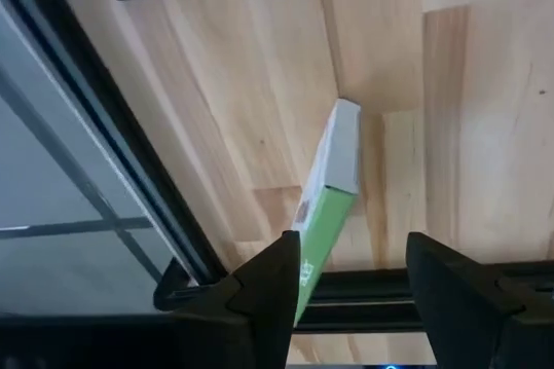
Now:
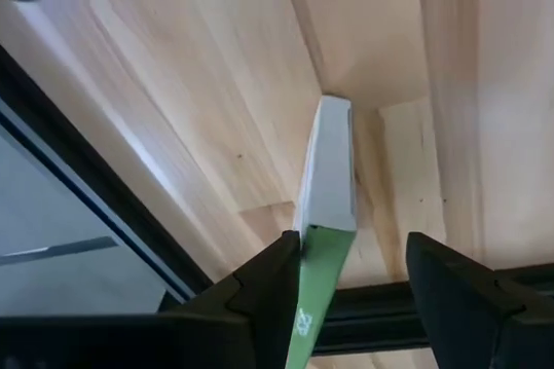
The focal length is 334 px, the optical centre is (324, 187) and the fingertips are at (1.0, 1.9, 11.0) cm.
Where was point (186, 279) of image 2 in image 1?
[195, 245]
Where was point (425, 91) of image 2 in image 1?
[419, 104]
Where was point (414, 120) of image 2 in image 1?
[409, 127]
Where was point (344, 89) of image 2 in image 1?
[356, 96]
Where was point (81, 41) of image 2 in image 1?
[152, 36]
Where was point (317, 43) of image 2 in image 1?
[339, 55]
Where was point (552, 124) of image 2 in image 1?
[517, 142]
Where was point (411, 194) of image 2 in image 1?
[401, 188]
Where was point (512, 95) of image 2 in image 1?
[487, 114]
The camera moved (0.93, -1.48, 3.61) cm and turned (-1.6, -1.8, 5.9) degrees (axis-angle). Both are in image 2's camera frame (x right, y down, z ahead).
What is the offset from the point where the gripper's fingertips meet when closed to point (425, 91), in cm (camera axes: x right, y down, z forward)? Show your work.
In image 1: (419, 104)
Lens distortion: small
Without the rotation = (419, 104) rotated by (1.6, 1.8, -5.9) degrees = (422, 83)
Disparity in y = 83 - 91 = -8 px, too small to triangulate
Depth ≈ 15.0 cm
Right of the camera = (x - centre x) · depth / focal length = (425 - 324) · 15.0 / 334 = 4.5 cm
Down from the camera = (y - centre y) · depth / focal length = (91 - 187) · 15.0 / 334 = -4.3 cm
From the fingertips = (right, down, depth) - fingertips = (4.5, -4.3, 15.0) - (1.0, 1.9, 11.0) = (3.5, -6.2, 4.0) cm
Between the fingers? no
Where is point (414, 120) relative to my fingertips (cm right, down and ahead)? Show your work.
In image 1: (409, 127)
Lens distortion: small, but the shift is too small to rely on once the turn is undone
Depth ≈ 16.0 cm
Right of the camera = (x - centre x) · depth / focal length = (414 - 324) · 16.0 / 334 = 4.3 cm
Down from the camera = (y - centre y) · depth / focal length = (120 - 187) · 16.0 / 334 = -3.2 cm
From the fingertips = (right, down, depth) - fingertips = (4.3, -3.2, 16.0) - (1.0, 1.9, 11.0) = (3.3, -5.1, 5.0) cm
Between the fingers? no
